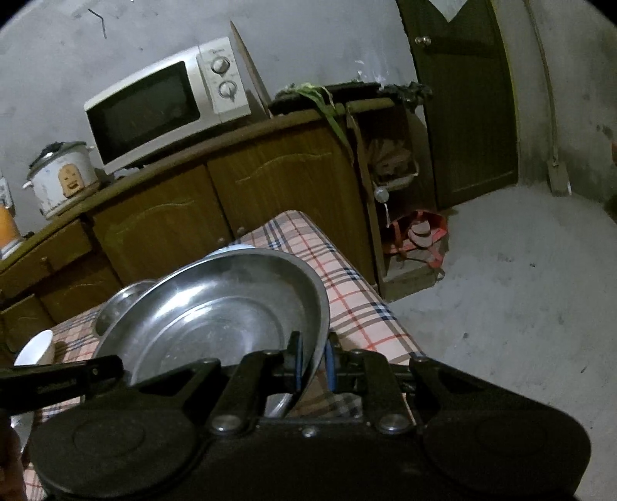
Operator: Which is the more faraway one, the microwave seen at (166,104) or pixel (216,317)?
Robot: the microwave seen at (166,104)
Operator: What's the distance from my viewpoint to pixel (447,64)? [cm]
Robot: about 109.9 centimetres
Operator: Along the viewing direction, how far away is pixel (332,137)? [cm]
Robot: about 69.0 centimetres
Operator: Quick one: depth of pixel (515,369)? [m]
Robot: about 0.630 metres
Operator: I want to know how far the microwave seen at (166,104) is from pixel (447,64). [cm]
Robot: about 137.6 centimetres
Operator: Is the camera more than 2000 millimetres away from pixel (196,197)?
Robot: no
